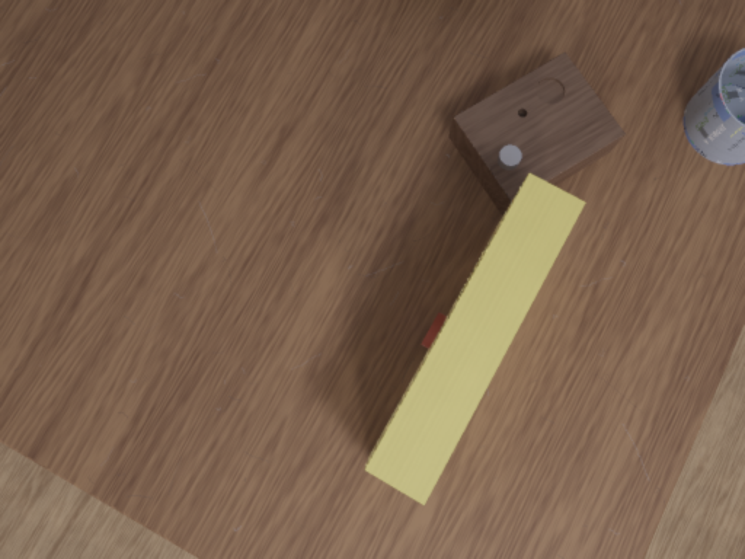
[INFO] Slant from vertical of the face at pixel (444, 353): 90°
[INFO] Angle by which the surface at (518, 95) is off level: 0°
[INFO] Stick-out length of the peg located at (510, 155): 0.3 in
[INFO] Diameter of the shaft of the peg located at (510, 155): 0.6 in
